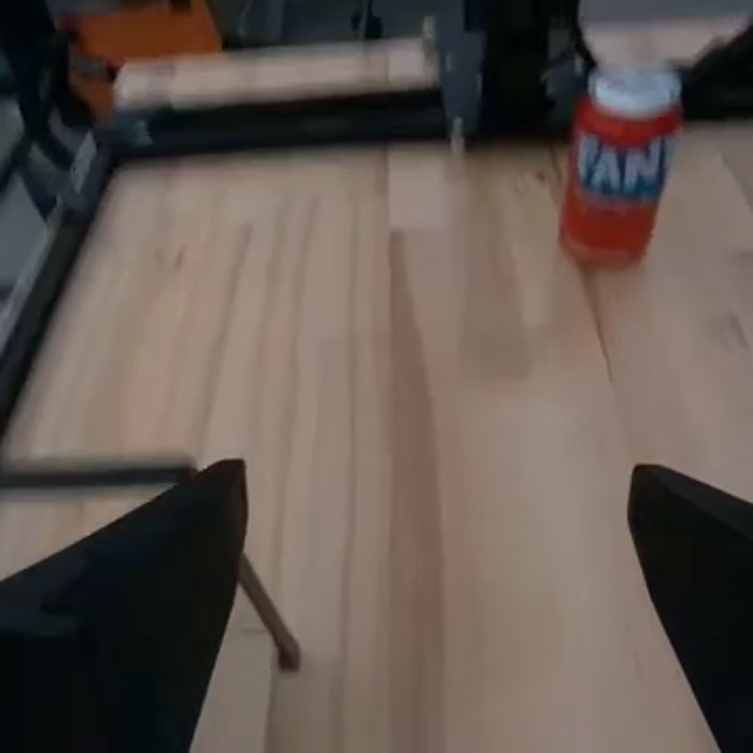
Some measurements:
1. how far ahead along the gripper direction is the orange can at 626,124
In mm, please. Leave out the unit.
332
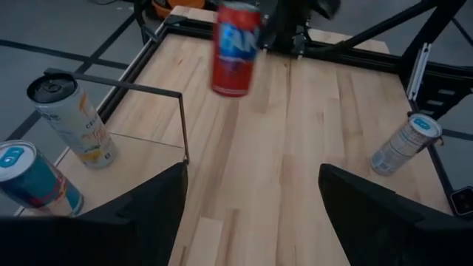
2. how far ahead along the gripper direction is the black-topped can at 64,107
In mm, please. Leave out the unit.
185
